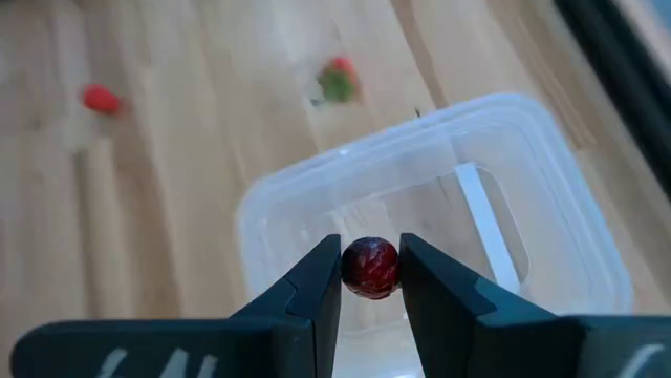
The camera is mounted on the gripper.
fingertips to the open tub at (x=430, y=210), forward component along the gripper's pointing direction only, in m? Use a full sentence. Depth-wise, along the approach, the open tub at (x=430, y=210) lies in front of the fingers by 0.101 m.
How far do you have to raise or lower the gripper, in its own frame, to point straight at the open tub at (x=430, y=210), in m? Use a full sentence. The TCP, moving up or down in the gripper frame to center on the open tub at (x=430, y=210), needs to go 0.030 m down.
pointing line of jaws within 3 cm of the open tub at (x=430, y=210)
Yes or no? No
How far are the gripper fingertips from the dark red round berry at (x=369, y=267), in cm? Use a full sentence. Measured at the fingertips, my distance to the dark red round berry at (x=369, y=267) is 1.4 cm.
